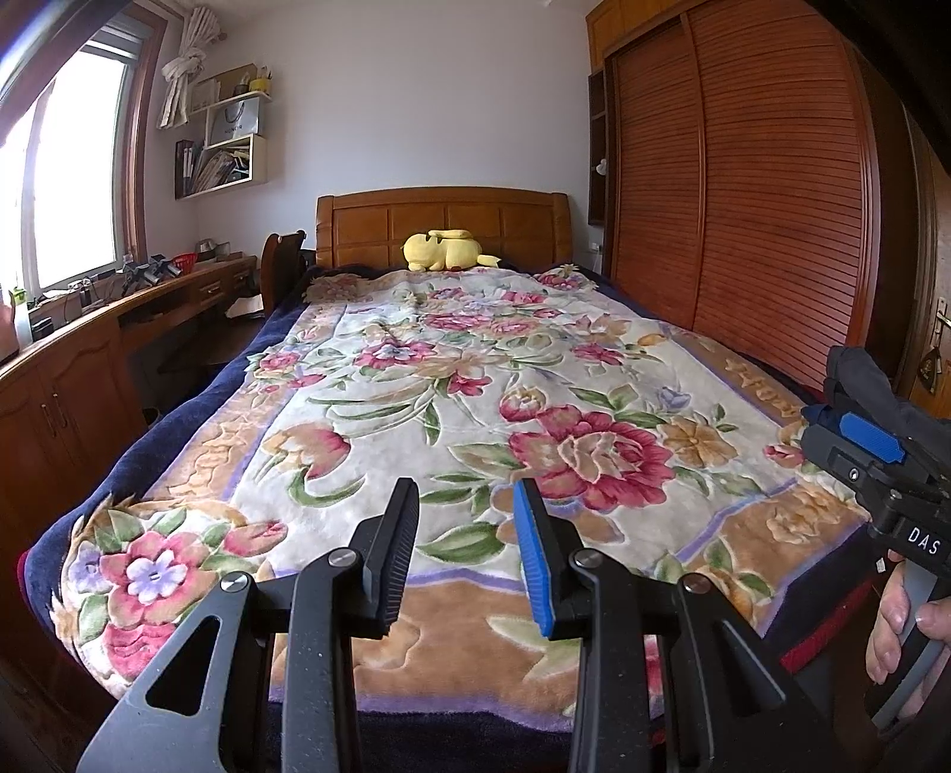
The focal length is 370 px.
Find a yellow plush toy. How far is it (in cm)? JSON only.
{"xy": [437, 251], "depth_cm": 163.3}
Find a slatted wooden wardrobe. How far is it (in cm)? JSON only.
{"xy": [744, 173], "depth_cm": 72.0}
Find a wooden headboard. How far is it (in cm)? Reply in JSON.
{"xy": [516, 226], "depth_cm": 186.7}
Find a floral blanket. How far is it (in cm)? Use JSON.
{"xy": [474, 382], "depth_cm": 74.3}
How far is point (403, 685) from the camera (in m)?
0.22
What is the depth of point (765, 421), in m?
0.56
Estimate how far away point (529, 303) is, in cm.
130.3
